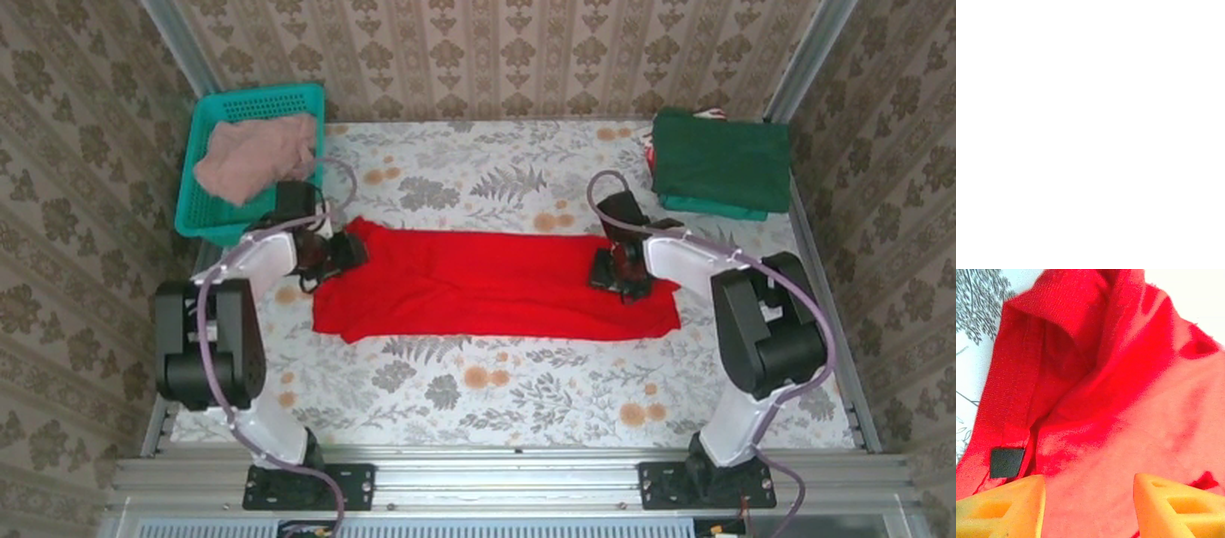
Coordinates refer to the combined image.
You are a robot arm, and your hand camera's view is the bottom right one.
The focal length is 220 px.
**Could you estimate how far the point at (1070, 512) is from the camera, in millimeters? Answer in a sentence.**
Looking through the camera, the point at (1070, 512) is about 135 millimeters away.

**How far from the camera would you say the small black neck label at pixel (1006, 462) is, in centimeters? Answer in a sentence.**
From where the picture was taken, the small black neck label at pixel (1006, 462) is about 11.5 centimeters away.

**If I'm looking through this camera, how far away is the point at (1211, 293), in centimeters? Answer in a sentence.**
From the viewpoint of this photo, the point at (1211, 293) is 16.3 centimeters away.

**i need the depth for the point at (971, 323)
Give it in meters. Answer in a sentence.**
The point at (971, 323) lies at roughly 0.112 meters from the camera.

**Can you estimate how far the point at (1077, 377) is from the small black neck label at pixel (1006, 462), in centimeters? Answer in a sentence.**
A straight line from the small black neck label at pixel (1006, 462) to the point at (1077, 377) would be 6.0 centimeters long.

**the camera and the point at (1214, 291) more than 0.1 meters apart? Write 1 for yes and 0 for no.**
1

